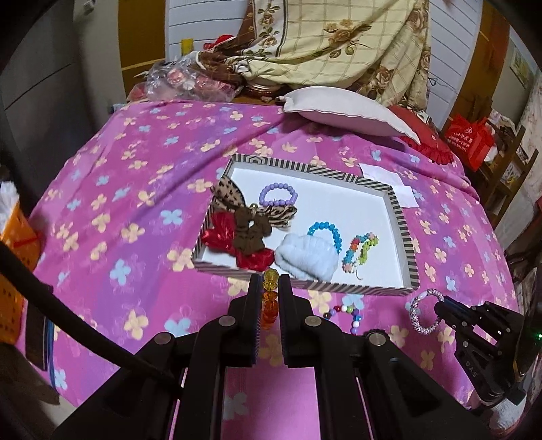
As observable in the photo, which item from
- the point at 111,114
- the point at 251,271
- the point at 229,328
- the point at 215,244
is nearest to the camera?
the point at 229,328

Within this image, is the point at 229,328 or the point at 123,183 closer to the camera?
the point at 229,328

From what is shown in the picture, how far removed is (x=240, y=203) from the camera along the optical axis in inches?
12.12

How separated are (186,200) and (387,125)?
0.545 meters

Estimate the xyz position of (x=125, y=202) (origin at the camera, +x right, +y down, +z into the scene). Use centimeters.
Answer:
(-26.4, -4.5, 30.8)

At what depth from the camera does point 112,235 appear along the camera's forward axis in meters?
0.273

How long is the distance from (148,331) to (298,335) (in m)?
0.237

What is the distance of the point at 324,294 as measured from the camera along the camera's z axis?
0.272 m

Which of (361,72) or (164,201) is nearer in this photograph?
(164,201)

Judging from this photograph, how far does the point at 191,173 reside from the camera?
1.210 ft

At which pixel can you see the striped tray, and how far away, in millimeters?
(402, 225), 328 millimeters

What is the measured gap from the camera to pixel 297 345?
6.8 centimetres

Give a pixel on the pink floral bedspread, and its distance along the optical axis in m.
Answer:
(136,190), 0.322 m

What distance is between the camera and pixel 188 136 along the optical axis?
0.469m

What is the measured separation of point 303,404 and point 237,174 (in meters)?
0.392

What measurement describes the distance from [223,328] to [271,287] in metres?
0.059

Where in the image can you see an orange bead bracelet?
(270, 301)

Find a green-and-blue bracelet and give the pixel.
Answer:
[361,250]

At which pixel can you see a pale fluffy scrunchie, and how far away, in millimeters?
[307,259], 259 millimeters

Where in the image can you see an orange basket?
(8,309)

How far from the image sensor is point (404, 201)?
0.408 metres

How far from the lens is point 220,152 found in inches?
16.19

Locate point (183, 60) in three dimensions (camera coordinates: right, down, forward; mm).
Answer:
(-389, -737, 639)
